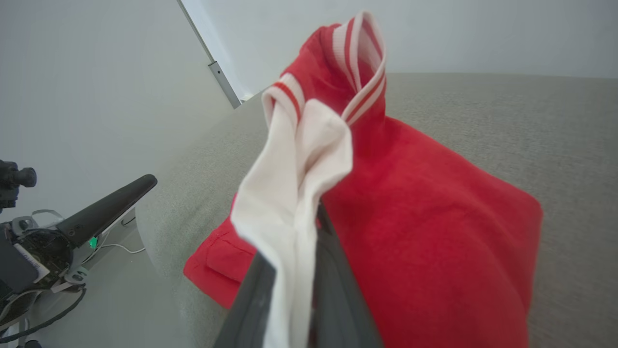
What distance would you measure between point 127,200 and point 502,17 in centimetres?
60.1

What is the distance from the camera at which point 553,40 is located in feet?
1.153

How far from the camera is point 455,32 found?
0.439 m

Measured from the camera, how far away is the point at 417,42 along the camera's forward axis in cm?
49.9

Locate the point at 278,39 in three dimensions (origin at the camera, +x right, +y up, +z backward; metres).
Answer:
(-0.094, 0.489, -0.744)

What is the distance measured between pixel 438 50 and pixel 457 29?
0.052 m

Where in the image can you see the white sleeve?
(289, 193)

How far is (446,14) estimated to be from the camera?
1.400 ft

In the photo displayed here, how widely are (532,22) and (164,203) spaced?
661 millimetres

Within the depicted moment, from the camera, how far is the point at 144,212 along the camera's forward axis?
15.82 inches

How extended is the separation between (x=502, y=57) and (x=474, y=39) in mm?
60

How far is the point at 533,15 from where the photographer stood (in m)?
0.346

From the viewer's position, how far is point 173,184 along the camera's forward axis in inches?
16.29

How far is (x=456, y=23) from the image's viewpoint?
427 mm

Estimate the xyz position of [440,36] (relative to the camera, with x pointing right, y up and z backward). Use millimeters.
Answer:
(265, 313, -462)
